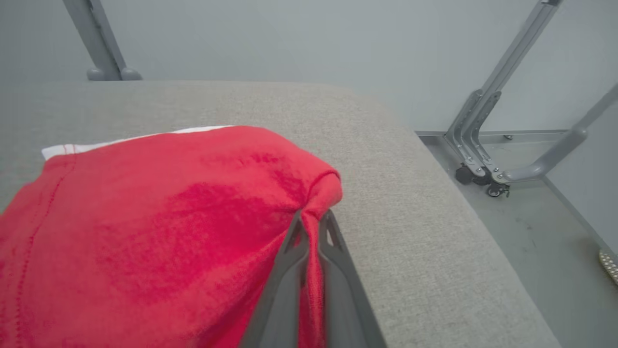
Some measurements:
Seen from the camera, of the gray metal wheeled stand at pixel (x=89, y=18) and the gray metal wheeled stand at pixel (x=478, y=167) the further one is the gray metal wheeled stand at pixel (x=478, y=167).
